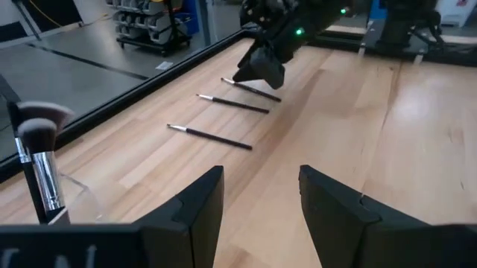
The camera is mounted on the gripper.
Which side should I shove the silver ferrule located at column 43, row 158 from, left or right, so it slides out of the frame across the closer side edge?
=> right
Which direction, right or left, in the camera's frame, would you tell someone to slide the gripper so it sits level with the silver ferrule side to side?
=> left
